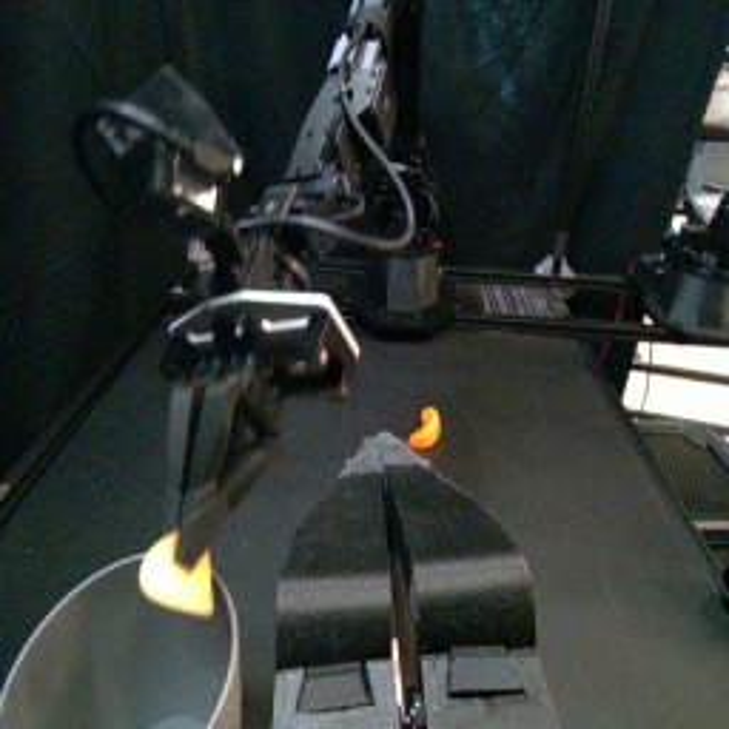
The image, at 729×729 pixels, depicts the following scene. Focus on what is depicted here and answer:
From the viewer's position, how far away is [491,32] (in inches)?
32.91

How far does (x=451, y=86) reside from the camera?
875 millimetres

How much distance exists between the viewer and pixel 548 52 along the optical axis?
2.743ft

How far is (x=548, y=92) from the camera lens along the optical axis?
85.9cm

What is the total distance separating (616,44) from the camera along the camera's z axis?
821mm

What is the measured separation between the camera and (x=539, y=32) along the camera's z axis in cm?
82.7

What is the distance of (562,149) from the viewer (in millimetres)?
895
